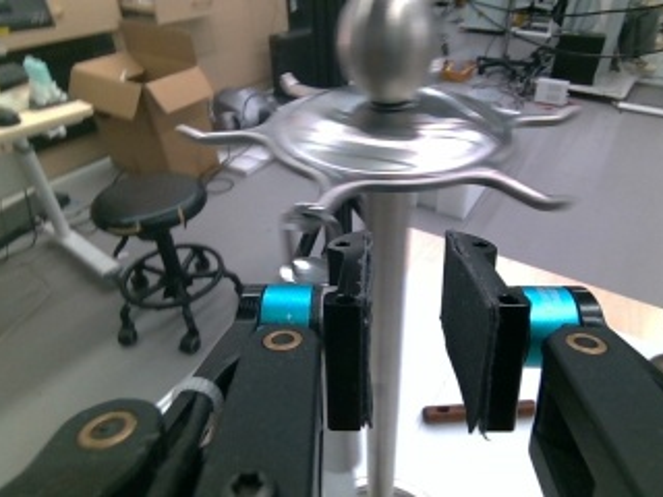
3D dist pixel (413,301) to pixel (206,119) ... 1.77m
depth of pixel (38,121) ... 1.27m
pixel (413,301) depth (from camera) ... 0.64m
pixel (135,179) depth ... 1.39m
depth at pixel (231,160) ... 2.36m
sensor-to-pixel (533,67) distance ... 3.23m
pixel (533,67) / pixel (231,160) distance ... 2.37m
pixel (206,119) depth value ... 2.12m
